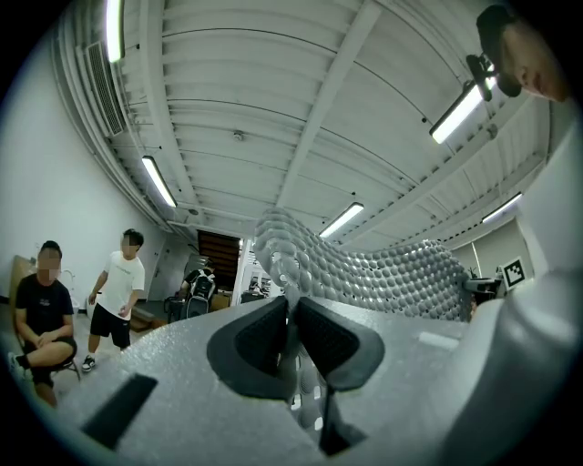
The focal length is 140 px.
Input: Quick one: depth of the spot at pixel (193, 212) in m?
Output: Approximately 2.20m
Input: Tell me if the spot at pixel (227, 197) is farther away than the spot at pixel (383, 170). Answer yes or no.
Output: Yes
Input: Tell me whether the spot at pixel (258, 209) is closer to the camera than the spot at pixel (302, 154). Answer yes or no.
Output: No
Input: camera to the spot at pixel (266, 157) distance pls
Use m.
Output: Approximately 1.58m
